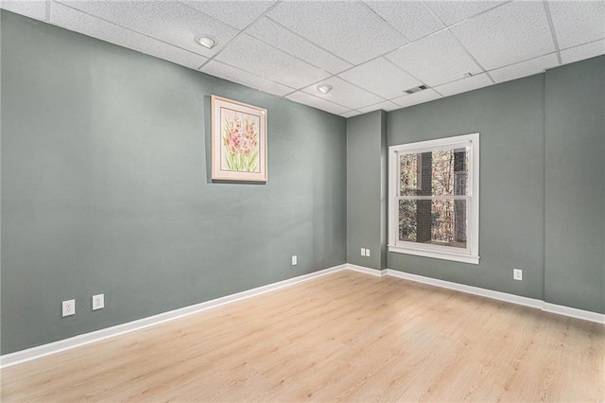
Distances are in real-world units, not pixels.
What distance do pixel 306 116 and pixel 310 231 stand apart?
1.75 metres

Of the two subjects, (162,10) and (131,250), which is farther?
(131,250)

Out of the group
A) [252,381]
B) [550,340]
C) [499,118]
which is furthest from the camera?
[499,118]

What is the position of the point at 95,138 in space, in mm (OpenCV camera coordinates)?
(-1816, -550, 2459)

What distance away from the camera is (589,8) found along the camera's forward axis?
2.08 meters

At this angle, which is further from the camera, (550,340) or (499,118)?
(499,118)

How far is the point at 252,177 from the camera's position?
11.6ft

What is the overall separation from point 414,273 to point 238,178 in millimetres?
2952

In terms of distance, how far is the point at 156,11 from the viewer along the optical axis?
6.91ft

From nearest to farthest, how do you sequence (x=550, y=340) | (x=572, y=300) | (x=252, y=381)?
(x=252, y=381), (x=550, y=340), (x=572, y=300)

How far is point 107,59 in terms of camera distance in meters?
2.52

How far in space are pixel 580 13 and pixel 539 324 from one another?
8.85 feet

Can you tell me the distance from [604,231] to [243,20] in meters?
3.85

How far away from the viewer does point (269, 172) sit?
3.78 m

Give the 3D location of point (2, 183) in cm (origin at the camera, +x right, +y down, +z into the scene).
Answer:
(-221, -13, 207)

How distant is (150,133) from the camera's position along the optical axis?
2770mm

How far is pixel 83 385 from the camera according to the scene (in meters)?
1.89

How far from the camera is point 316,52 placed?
8.86 feet

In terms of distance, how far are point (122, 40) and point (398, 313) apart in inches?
149

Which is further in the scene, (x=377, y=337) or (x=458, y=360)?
(x=377, y=337)

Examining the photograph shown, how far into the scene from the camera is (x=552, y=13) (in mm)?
2127

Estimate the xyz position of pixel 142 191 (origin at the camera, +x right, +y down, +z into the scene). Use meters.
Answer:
(-1.55, -0.10, 2.71)

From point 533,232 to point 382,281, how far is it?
6.38 ft
